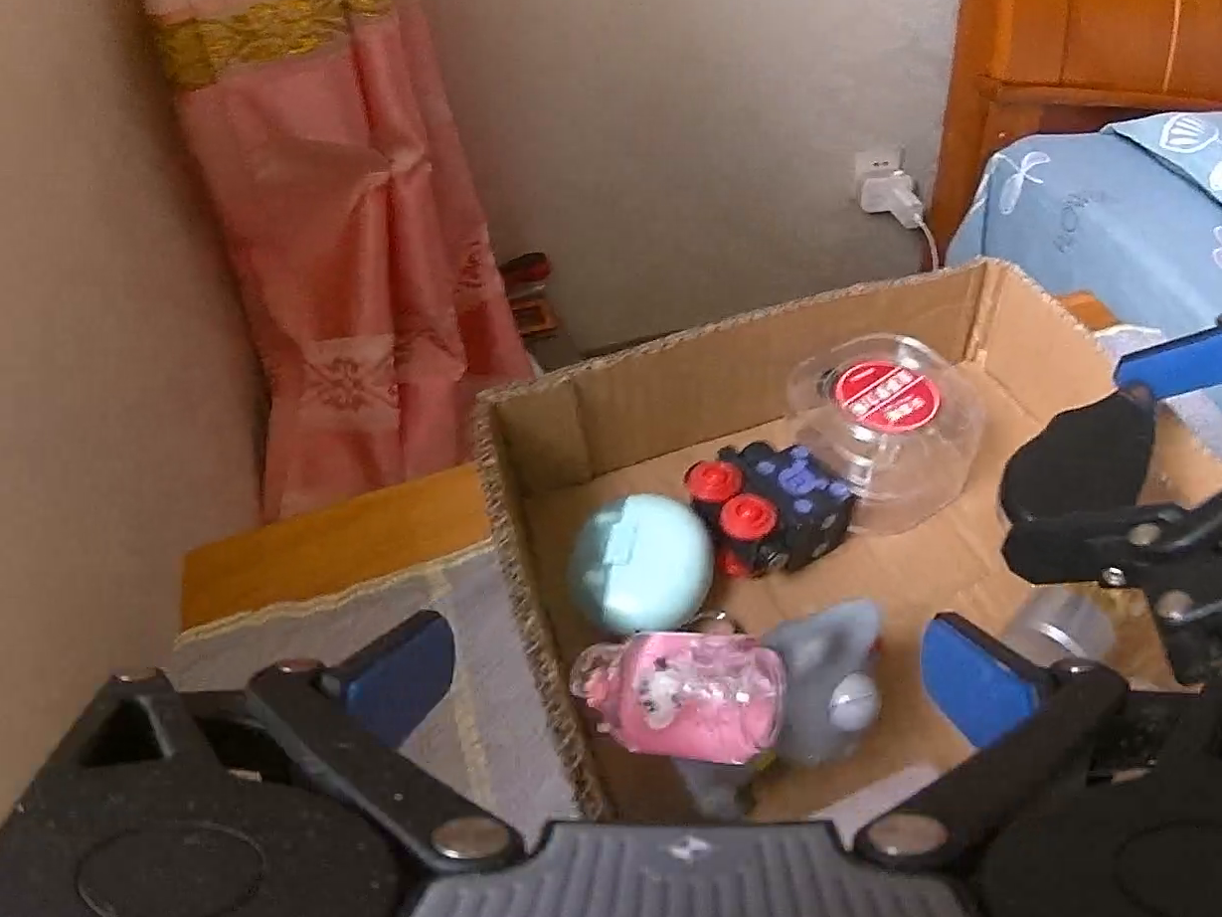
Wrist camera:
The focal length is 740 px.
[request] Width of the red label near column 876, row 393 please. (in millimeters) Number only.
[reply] 42
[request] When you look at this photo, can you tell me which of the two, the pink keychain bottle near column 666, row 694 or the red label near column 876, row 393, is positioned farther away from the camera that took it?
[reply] red label
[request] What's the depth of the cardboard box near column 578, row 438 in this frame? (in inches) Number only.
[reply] 11.7
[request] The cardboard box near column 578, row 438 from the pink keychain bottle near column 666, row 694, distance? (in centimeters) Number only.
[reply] 14.2
